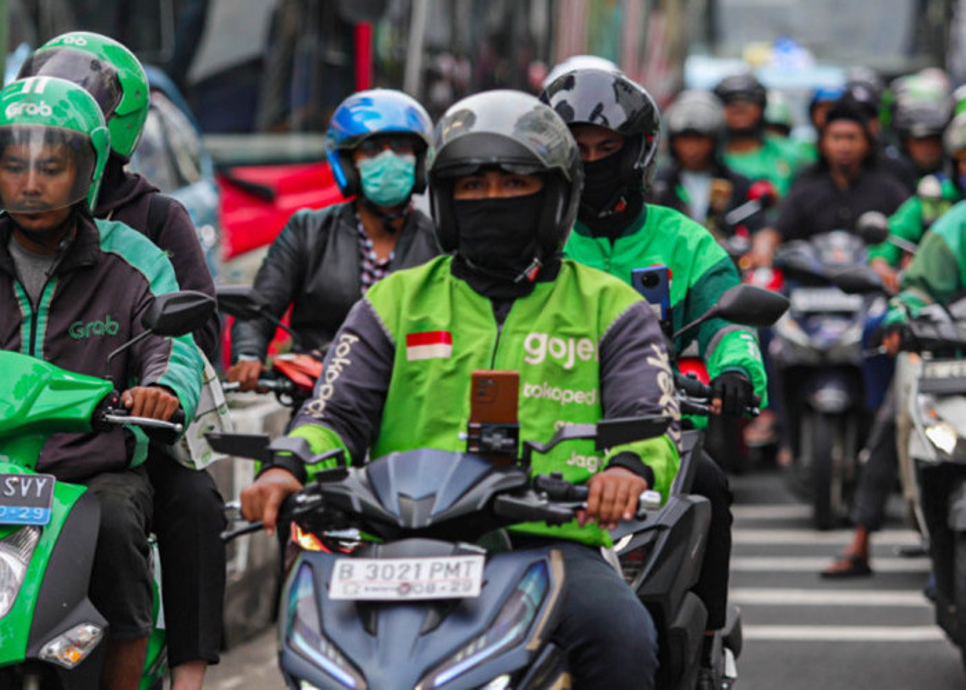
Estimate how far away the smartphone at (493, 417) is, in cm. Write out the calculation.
Edge pixels: (497, 370), (492, 463)
True size parallel to the image plane ≈ 17.8 cm
Apparent size = √((497 - 492)² + (463 - 370)²) = 93 px
Focal length ≈ 4460 px
Depth = focal length × true size / apparent size = 4460 × 17.8 / 93 = 853.6 cm
